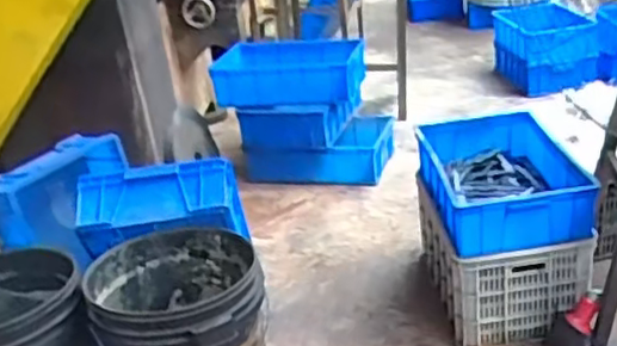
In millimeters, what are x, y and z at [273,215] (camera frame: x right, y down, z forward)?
(-130, 163, 2974)

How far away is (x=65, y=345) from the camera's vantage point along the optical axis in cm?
161.3

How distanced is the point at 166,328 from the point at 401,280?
0.974m

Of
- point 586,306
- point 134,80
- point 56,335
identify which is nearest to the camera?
point 56,335

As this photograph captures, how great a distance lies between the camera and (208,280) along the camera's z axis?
6.373 ft

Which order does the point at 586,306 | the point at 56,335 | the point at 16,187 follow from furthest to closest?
the point at 16,187
the point at 586,306
the point at 56,335

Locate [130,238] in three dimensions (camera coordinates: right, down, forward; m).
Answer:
(-0.418, 0.156, 1.877)

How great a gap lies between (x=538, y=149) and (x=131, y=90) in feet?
4.852

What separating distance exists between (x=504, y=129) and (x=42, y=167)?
1.298 meters

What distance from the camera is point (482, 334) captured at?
195.4 centimetres

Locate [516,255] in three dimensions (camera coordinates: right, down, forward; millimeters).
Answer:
(510, 203, 1844)

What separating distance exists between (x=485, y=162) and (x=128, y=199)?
999mm

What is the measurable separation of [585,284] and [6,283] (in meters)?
1.412

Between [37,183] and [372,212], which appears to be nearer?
[37,183]

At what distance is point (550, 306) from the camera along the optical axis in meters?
1.905

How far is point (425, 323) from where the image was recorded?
6.926 ft

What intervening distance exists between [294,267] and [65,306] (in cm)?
99.3

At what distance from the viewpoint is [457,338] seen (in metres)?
2.036

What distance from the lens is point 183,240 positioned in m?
1.863

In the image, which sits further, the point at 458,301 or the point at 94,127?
the point at 94,127

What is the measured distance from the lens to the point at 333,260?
2519mm

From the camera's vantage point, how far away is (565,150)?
7.203 feet
